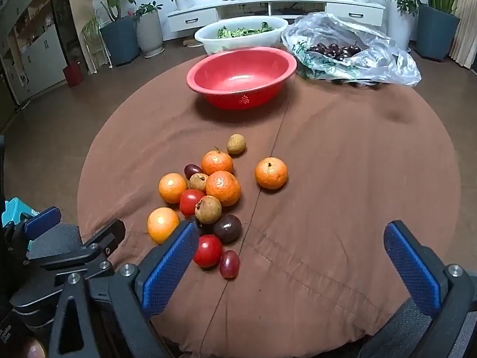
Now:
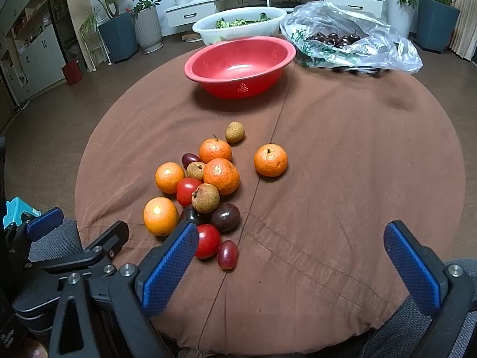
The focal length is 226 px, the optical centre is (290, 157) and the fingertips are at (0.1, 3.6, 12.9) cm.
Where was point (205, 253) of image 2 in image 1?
[207, 262]
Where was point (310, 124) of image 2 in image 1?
[309, 137]
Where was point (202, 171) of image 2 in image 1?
[205, 183]
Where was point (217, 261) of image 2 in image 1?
[219, 270]
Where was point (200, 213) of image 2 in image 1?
[202, 223]
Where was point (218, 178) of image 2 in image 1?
[220, 190]
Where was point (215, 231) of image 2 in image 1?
[217, 242]
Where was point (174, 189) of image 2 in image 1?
[177, 199]
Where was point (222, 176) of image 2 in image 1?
[224, 188]
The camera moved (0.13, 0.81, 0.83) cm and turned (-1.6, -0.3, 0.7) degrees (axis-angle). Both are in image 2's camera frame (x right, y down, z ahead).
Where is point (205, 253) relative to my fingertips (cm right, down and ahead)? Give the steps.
In image 1: (207, 262)
Lens distortion: too large to triangulate
Depth by eye: about 17.6 cm
Right of the camera: about -7.5 cm
Down from the camera: about 8.4 cm
Offset = (right, down, depth) - fingertips = (-7.5, 8.4, 17.6) - (0.1, 3.6, 12.9) = (-7.6, 4.8, 4.7) cm
Between the fingers? no
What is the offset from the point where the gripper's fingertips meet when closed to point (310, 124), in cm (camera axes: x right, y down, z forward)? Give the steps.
In image 1: (309, 137)
Lens distortion: small
Corrected for the turn = (309, 137) rotated by (1.6, 0.3, -0.7) degrees = (310, 130)
Parallax in y = 130 - 124 = 6 px, too small to triangulate
Depth by eye: about 30.8 cm
Right of the camera = (x - centre x) * depth / focal length = (310 - 290) * 30.8 / 226 = 2.7 cm
Down from the camera = (y - centre y) * depth / focal length = (124 - 157) * 30.8 / 226 = -4.5 cm
Offset = (right, down, depth) - fingertips = (2.7, -4.5, 30.8) - (0.1, 3.6, 12.9) = (2.6, -8.1, 17.9) cm
Between the fingers? no
